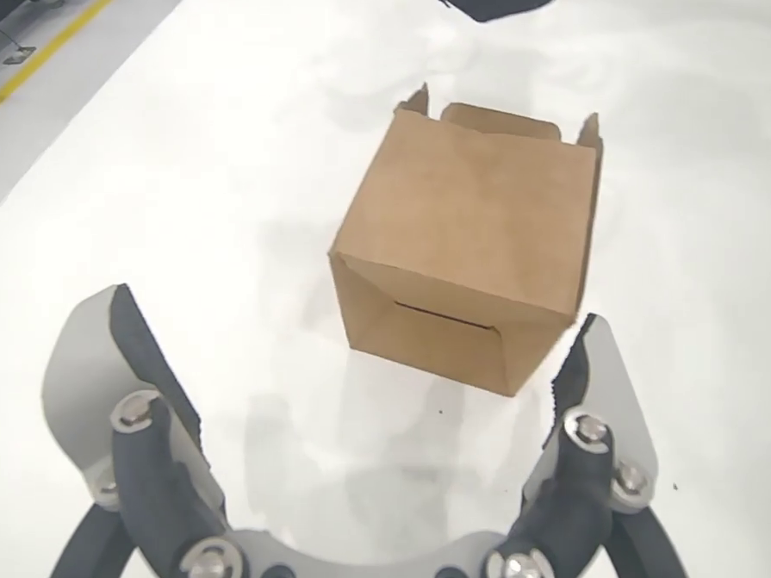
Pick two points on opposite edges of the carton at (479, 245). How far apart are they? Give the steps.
Real span ~ 8.1 cm
Edges: (340, 226), (588, 261)
Apparent span = sqrt((588 - 340)**2 + (261 - 226)**2) = 250 px
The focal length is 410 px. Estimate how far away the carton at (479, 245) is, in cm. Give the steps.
Depth = focal length * real span / apparent span = 410 * 8.1 / 250 = 13.3 cm
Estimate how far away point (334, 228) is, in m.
0.244
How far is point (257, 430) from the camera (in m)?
0.185
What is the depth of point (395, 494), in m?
0.168
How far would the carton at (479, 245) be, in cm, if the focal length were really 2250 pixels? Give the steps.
Depth = focal length * real span / apparent span = 2250 * 8.1 / 250 = 72.9 cm
